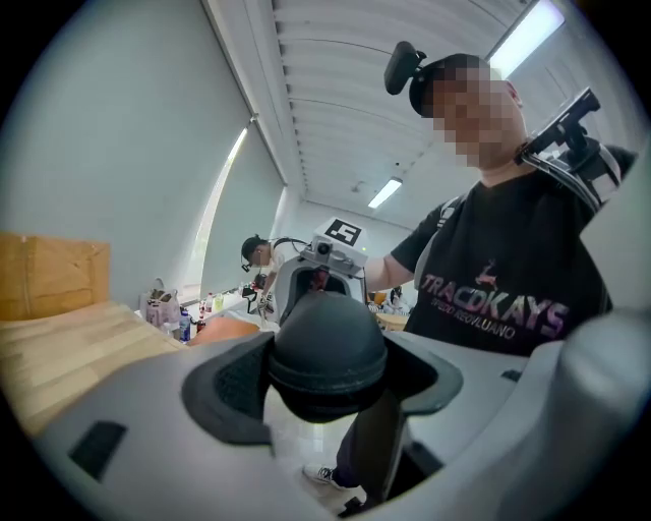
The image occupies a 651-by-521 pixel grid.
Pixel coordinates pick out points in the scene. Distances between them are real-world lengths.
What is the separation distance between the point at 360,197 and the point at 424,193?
1.358 m

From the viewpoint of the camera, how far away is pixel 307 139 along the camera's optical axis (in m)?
2.040

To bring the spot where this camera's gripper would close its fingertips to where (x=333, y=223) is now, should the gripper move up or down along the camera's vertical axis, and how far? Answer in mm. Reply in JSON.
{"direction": "up", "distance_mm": 111}

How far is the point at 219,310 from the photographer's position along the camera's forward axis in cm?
134.8

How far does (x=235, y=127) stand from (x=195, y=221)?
102.9 cm

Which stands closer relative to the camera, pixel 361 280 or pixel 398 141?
pixel 361 280

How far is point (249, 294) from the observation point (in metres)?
2.104

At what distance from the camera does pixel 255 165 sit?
177.2cm

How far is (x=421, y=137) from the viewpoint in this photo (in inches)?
57.63

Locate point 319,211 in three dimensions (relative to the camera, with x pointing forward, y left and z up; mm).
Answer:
(3822, 146, 1171)

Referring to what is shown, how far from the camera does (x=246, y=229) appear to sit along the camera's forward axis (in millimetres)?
2015

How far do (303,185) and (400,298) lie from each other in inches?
126.07

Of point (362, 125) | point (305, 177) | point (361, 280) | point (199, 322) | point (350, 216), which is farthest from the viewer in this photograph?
point (350, 216)

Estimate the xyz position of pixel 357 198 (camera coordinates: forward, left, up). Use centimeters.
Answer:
(338.4, -73.3, 134.2)

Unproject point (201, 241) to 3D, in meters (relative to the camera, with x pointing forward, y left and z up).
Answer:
(1.255, 1.196, 0.150)

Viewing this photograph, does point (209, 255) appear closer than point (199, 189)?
No

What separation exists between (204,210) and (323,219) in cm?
286.1

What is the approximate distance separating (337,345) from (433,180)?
9.730ft

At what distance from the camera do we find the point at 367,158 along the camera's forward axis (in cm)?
212.9

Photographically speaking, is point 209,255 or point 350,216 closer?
point 209,255

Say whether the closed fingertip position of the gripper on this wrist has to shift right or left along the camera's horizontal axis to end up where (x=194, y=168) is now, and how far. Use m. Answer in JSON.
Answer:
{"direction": "left", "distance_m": 1.065}

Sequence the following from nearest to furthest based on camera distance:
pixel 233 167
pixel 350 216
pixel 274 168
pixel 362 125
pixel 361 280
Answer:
1. pixel 361 280
2. pixel 233 167
3. pixel 362 125
4. pixel 274 168
5. pixel 350 216

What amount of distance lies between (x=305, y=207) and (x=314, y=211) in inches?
10.34

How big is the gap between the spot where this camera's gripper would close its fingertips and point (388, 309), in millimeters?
2837

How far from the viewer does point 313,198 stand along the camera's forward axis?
12.407 feet

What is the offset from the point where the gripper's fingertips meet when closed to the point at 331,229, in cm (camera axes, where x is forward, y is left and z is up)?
(13.8, -0.1, 9.9)

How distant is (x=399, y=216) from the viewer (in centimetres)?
354.4
